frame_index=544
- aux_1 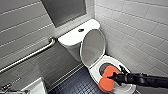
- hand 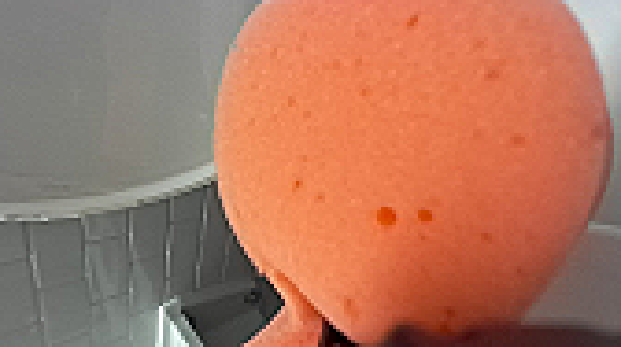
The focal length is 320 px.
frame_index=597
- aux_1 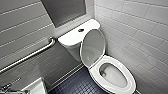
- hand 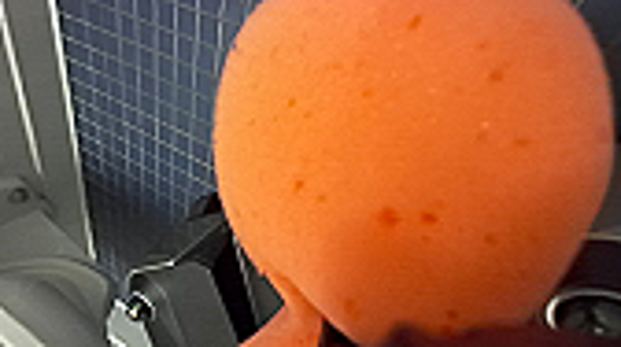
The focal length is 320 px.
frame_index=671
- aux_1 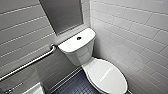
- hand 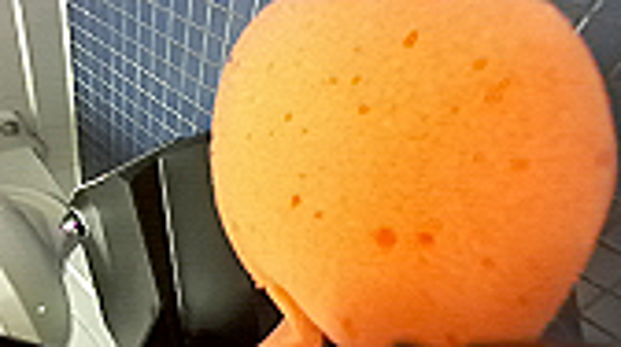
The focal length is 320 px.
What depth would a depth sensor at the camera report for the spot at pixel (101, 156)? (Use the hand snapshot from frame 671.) 101.0 centimeters.
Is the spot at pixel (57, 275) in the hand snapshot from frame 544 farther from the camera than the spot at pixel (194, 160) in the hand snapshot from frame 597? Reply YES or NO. NO.
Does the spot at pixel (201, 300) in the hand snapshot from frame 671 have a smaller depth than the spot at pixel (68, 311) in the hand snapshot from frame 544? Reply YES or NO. YES.
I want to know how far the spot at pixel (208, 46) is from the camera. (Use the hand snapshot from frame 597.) 57.5 centimeters.
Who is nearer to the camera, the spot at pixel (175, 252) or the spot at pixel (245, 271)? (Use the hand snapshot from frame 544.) The spot at pixel (175, 252).
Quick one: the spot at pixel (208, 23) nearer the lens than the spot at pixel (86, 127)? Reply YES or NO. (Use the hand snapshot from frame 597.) YES.
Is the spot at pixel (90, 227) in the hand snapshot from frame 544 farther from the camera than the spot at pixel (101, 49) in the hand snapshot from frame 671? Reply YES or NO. NO.
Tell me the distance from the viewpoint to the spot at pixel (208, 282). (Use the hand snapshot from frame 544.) 86.1 centimeters.
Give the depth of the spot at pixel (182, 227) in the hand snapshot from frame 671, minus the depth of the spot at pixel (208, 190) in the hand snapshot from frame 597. -32.6 centimeters.
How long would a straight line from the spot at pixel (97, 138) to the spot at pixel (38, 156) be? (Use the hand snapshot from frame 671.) 19.0 centimeters.
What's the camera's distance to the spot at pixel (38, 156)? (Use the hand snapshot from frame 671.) 98.1 centimeters.
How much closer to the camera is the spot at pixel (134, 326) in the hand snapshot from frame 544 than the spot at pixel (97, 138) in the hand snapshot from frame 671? 21.5 centimeters.
